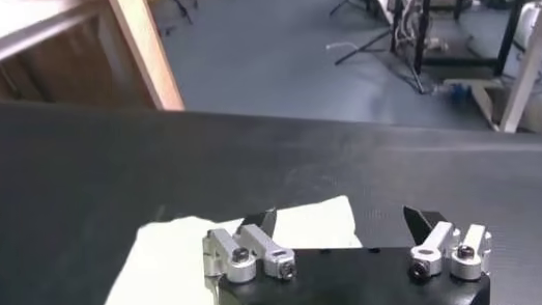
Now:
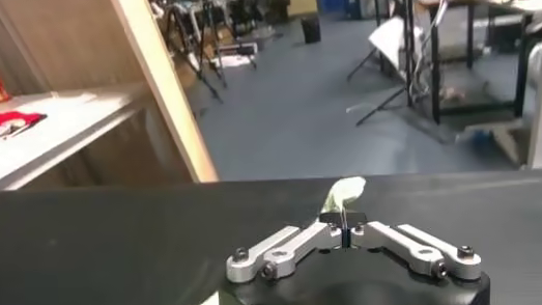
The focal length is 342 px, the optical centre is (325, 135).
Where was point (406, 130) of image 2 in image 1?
[385, 75]
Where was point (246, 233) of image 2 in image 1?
[212, 178]
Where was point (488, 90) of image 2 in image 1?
[471, 45]
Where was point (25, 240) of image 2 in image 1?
out of view
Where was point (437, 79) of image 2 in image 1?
[425, 26]
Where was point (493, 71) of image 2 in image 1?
[479, 25]
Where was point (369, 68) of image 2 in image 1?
[354, 6]
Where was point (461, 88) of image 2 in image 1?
[445, 39]
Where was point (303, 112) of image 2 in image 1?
[279, 44]
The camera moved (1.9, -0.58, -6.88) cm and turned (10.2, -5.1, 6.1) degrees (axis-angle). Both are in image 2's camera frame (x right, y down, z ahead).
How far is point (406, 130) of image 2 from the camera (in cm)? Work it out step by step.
Match in image 1: (385, 75)
Lens distortion: small
Without the rotation = (385, 75) rotated by (-10.2, 5.1, -6.1) degrees = (412, 128)
Disparity in x = 412 - 406 = 6 px, too small to triangulate
Depth ≈ 214.2 cm
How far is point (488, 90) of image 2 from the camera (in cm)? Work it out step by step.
Match in image 1: (471, 45)
Lens distortion: small
Without the rotation = (471, 45) rotated by (-10.2, 5.1, -6.1) degrees = (495, 89)
Disparity in x = 495 - 488 = 7 px, too small to triangulate
Depth ≈ 248.3 cm
